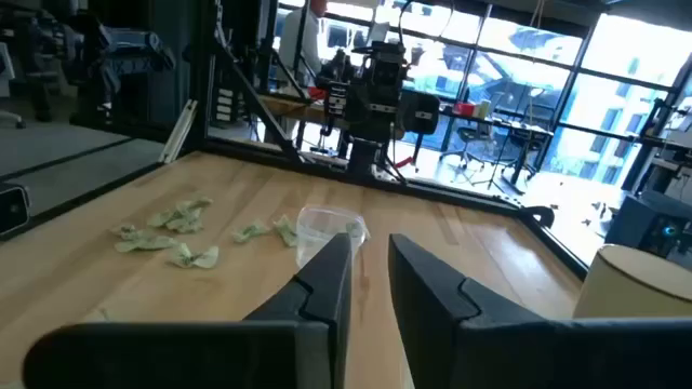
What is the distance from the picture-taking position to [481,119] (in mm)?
4135

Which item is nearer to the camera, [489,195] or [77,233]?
[77,233]

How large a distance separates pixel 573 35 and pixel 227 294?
4.97 metres

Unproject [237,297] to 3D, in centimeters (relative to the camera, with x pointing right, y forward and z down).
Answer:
(-10.8, 35.5, 10.7)

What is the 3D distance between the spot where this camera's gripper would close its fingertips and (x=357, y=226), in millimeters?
338

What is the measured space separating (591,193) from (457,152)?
63.54 inches

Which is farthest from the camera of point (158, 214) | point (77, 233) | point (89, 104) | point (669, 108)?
point (669, 108)

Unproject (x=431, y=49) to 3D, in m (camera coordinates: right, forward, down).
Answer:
(1.054, 4.216, -1.721)

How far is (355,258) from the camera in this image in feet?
1.55

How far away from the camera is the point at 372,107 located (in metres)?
0.58

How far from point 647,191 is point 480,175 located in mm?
1535

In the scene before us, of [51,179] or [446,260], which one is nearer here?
[446,260]

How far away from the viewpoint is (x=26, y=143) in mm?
2542

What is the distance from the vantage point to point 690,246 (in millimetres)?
3032

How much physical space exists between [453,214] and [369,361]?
18.55 inches

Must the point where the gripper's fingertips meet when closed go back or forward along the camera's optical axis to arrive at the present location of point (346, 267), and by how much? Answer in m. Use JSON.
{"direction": "back", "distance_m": 0.027}

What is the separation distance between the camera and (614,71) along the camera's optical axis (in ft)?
13.27

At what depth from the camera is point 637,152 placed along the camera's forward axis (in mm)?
4095

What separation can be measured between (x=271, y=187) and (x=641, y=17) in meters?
5.08

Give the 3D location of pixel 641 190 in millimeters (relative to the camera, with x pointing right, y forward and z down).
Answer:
(3081, 3603, -15)

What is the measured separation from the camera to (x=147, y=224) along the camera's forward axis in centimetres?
44.7

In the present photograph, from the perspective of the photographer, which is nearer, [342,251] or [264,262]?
[342,251]

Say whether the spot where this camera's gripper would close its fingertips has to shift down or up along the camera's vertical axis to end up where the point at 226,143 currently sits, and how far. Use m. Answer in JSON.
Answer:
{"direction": "up", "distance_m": 0.132}

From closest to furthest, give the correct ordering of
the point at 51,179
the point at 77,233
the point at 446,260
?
1. the point at 77,233
2. the point at 446,260
3. the point at 51,179

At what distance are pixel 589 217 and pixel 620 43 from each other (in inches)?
81.27

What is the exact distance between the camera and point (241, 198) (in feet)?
1.92

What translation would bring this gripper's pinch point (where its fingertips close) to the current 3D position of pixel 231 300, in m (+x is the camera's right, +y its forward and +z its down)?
(-0.122, 0.239, 0.089)
